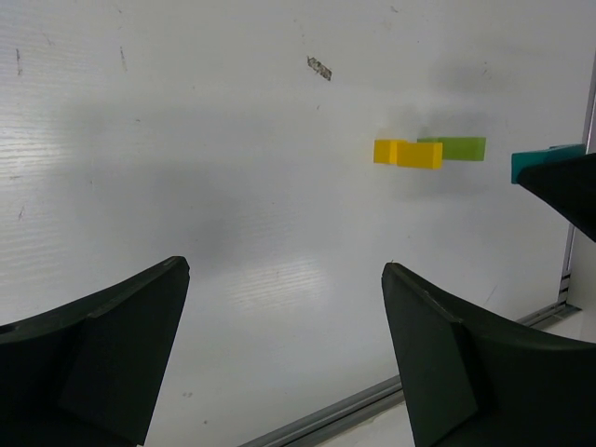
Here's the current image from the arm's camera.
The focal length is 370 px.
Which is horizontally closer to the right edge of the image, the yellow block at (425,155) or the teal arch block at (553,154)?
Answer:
The teal arch block
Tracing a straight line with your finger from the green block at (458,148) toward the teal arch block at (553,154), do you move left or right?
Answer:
Right
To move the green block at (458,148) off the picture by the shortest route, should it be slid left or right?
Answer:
Right
